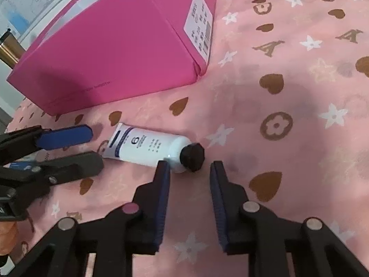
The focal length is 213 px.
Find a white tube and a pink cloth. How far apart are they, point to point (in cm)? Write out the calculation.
White tube: at (150, 151), depth ≈ 14.0 cm
Pink cloth: at (352, 76), depth ≈ 11.7 cm
Gap in the image plane ≈ 15.1 cm
Depth gap = 14.0 - 11.7 = 2.3 cm
Straight-line distance = √(gap in the image plane² + depth gap²) = √(15.1² + 2.3²) = 15.3 cm
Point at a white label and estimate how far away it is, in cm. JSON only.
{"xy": [200, 24], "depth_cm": 19.0}
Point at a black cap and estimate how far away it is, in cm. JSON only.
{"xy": [192, 156], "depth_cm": 12.5}
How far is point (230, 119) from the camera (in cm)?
14.8
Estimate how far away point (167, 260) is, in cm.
10.5
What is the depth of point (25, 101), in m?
0.475
